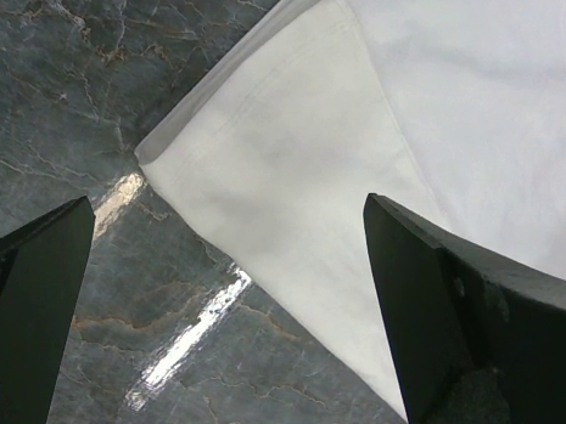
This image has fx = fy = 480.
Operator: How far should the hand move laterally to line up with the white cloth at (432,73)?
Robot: Right: 12.0 centimeters.
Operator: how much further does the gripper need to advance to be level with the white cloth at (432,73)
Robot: 13.2 centimeters.
